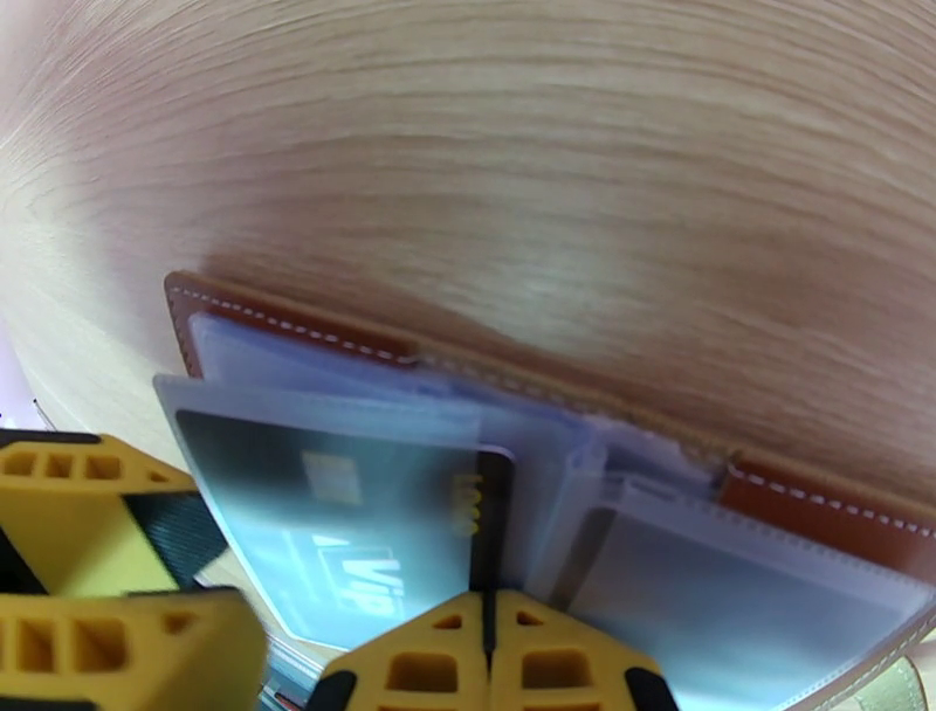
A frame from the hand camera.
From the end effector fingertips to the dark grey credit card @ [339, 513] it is 0.038 metres.
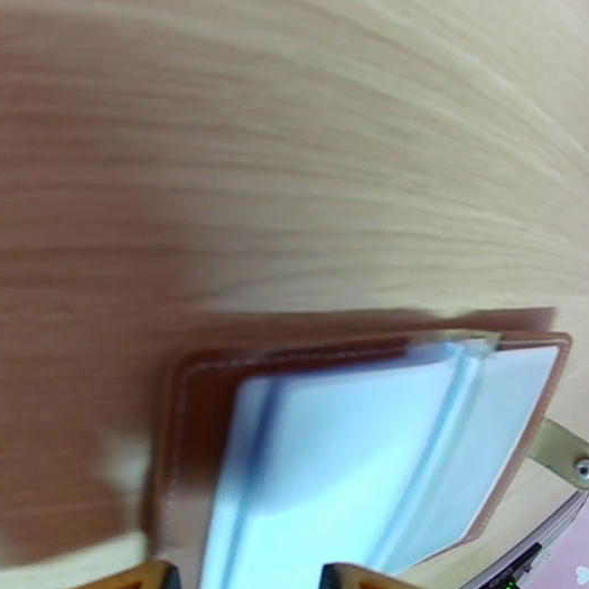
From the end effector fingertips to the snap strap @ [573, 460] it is 0.160 metres.
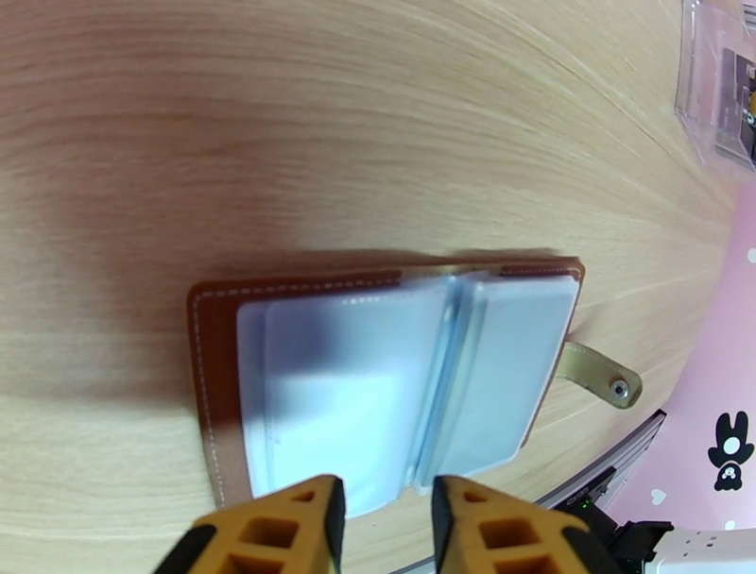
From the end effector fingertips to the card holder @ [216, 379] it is 0.052 metres.
